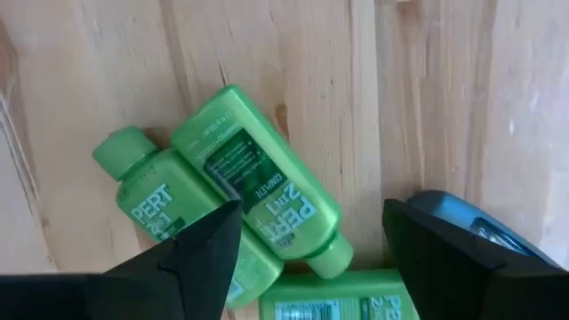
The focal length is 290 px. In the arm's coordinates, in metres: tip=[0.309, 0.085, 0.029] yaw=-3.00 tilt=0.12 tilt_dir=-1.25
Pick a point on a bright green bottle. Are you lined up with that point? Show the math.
Bright green bottle: pixel (362, 296)
Where the gripper would land: (316, 198)
Gap right in the image ≈ 0.024 m
Gap up in the image ≈ -0.052 m
Image right, in the arm's axes = (cos(yaw), sin(yaw)) = (cos(-3.00), sin(-3.00)) = (-0.990, -0.141)
Image up, in the arm's axes = (-sin(yaw), cos(yaw)) = (0.141, -0.990)
Move = gap right × image right + gap up × image up = 0.024 × (-0.990, -0.141) + (-0.052) × (0.141, -0.990) = (-0.031, 0.048) m
Goal = tip + move = (0.309, 0.085) + (-0.031, 0.048) = (0.278, 0.133) m
Length of the move = √((-0.031)² + 0.048²) = 0.057 m
Lined up (within 0.02 m)? 0.057 ≥ 0.02, so no
